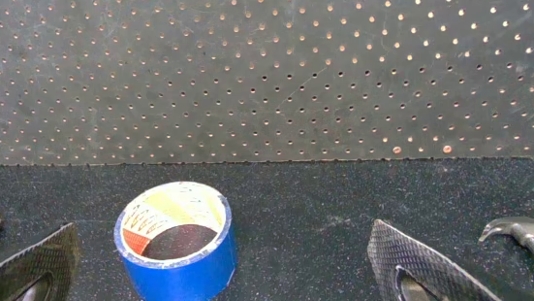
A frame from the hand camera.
Question: How should the jaws travel relative to themselves to get to the tape roll near x=174, y=241, in cm? Answer in JSON. Count right and up and forward as positive.
Answer: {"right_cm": -4.8, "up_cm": -15.3, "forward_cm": 13.2}

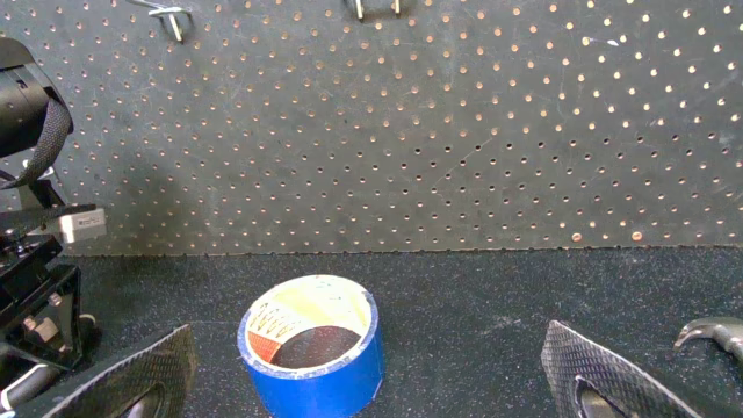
Question: How should the jaws travel relative to themselves to get to the blue tape roll near x=310, y=346, in cm? Answer in JSON. Use signs: + is right and up and forward.
Answer: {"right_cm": -4.8, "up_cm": -15.3, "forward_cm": 13.2}

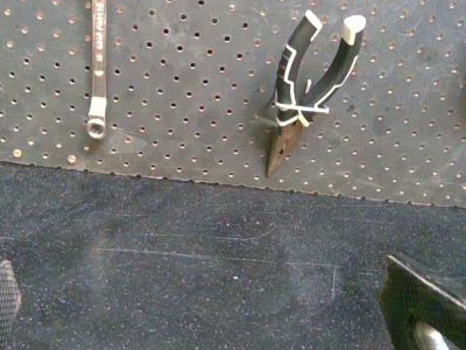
Question: How should the jaws travel relative to themselves to get to the wrench near x=96, y=36, in cm? Answer in JSON. Count right and up and forward as positive.
Answer: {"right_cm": -9.2, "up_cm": 1.3, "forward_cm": 24.0}

